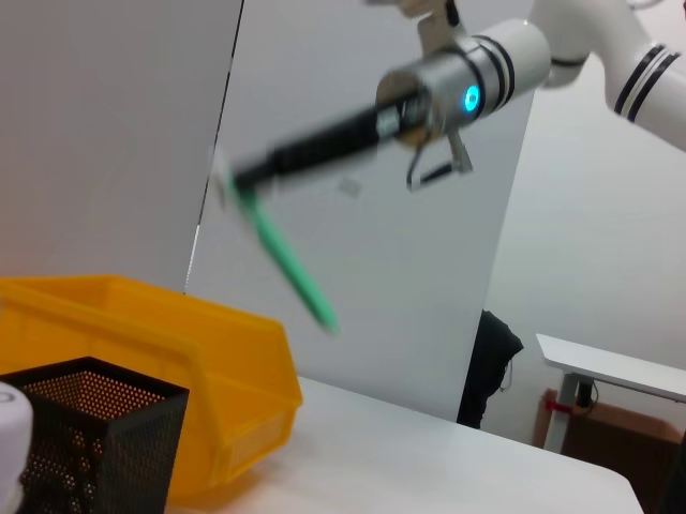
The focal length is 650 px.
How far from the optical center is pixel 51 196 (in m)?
0.629

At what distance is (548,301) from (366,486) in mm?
2218

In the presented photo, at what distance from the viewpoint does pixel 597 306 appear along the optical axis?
258.3 cm

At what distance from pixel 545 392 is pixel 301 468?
2.413 m

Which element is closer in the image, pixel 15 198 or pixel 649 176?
pixel 15 198

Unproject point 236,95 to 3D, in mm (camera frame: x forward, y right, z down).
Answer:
(904, -137, -227)

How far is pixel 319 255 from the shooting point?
0.890 metres

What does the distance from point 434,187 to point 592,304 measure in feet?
6.445

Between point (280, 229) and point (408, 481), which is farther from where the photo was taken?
point (280, 229)

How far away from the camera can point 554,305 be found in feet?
8.614

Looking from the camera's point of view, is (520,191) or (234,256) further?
(520,191)

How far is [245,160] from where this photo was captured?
0.906 meters

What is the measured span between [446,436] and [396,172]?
0.339 meters

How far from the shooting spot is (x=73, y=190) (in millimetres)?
657

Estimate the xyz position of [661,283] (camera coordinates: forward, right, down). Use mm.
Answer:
(2526, 1248, 90)

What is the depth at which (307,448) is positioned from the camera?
63.3 cm

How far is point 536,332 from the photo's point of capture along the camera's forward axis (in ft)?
8.687

